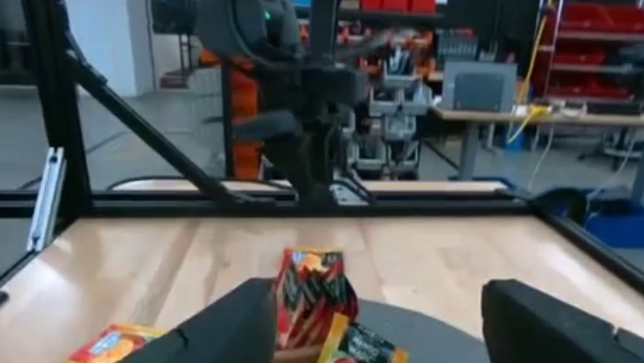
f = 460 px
depth from camera for the spot at pixel x=128, y=59
I need it in metres. Digits only.
4.56
depth check: the spot at pixel x=627, y=210 beyond the spot at pixel x=499, y=115?
Yes
Say the depth of the spot at pixel x=605, y=147. I need it in metres. Digits only.
3.88
the camera and the spot at pixel x=507, y=150 less than 5m apart?
Yes
How far does the camera sit from the spot at pixel x=195, y=199, in metres? Digits only.
0.71
Could you estimate how far the spot at pixel x=438, y=189 is from the camera, in metres? Digits only.
0.79
how far is it the spot at pixel x=128, y=59 to the spot at pixel x=499, y=115
I need it in metres. Digits only.
3.76
Checking: how far is the spot at pixel x=627, y=210 from the spot at pixel x=195, y=199, in metres? Digits only.
2.65
